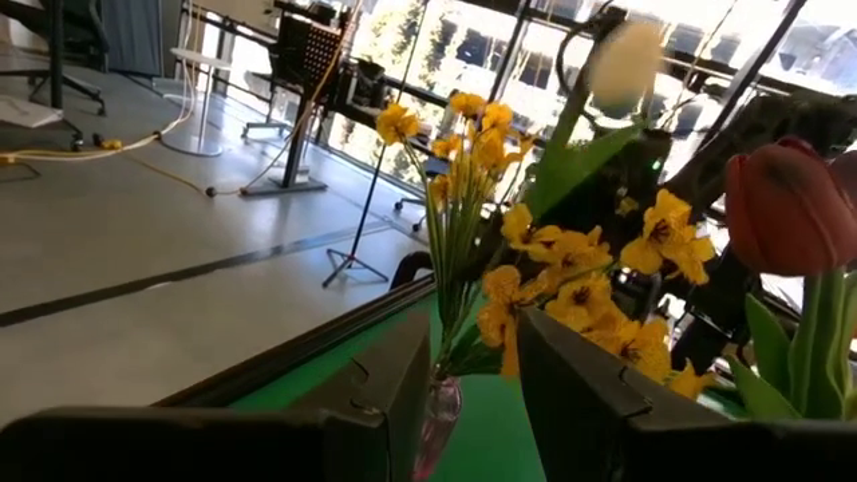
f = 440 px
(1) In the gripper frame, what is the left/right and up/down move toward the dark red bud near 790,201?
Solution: Right 11 cm; up 2 cm.
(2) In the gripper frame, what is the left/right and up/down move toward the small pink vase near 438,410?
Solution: Left 1 cm; down 17 cm.
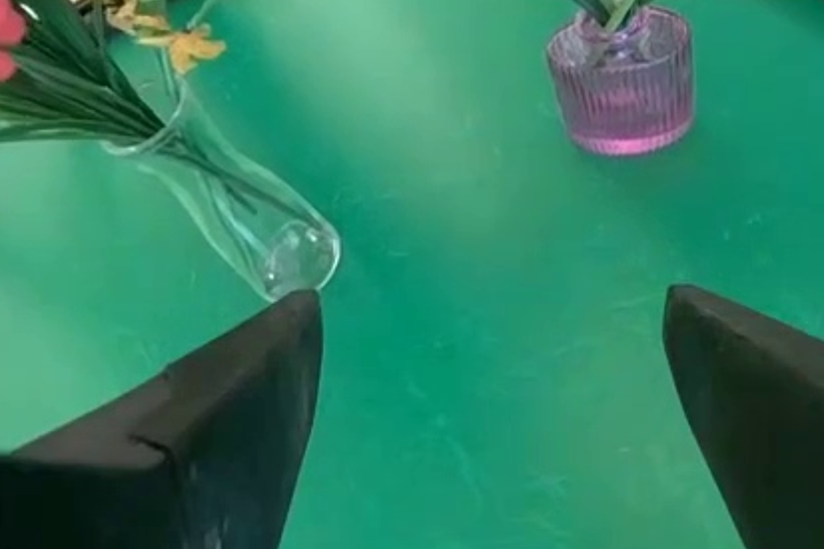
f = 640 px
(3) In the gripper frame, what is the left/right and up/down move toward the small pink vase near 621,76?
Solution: Right 8 cm; up 1 cm.
